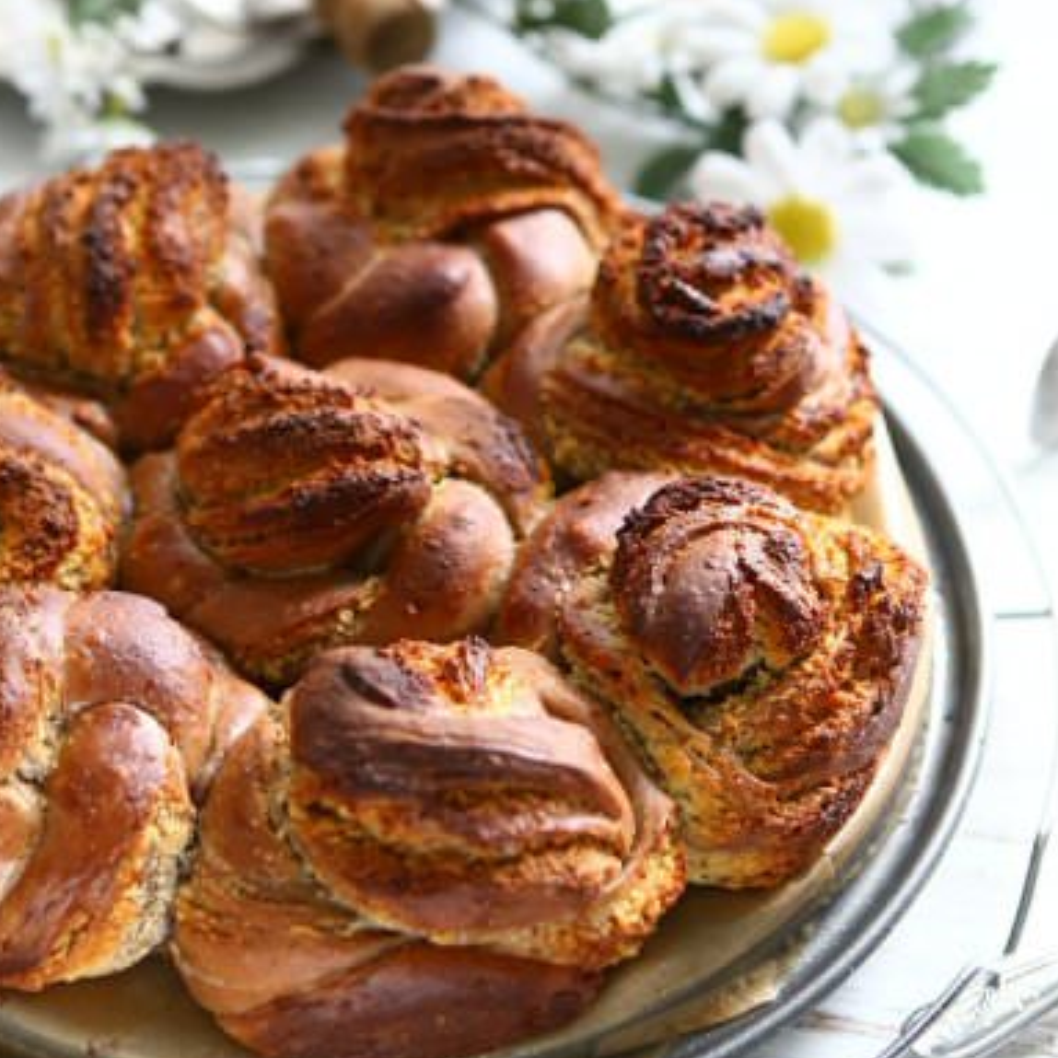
- lens-to-white daisy at x=794, y=31 distance: 82.4 cm.
- lens-to-baked bun at x=421, y=860 distance: 60.8 cm.
- lens-to-point at x=943, y=247 distance: 84.1 cm.
